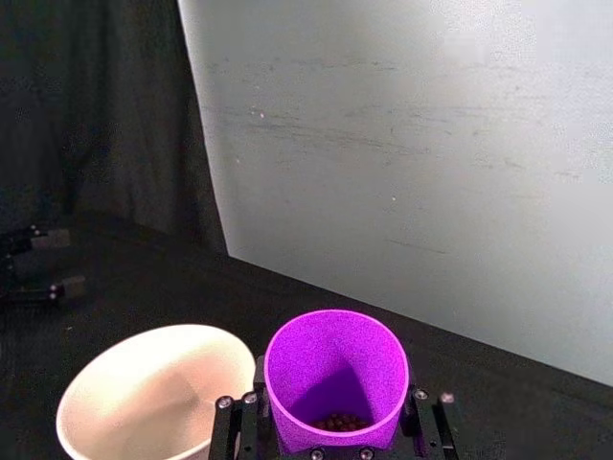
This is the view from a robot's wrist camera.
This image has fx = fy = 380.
- From the camera, how far is point <251, 350>?
- Point <251, 350> sits about 42 centimeters away.
- From the camera, how far is the cream bowl at <147, 395>?
- The cream bowl at <147, 395> sits about 32 centimeters away.
- From the camera, how far is the cup at <333, 379>?
- The cup at <333, 379> sits about 16 centimeters away.
- From the camera, how far is point <256, 294>?
- Point <256, 294> sits about 51 centimeters away.
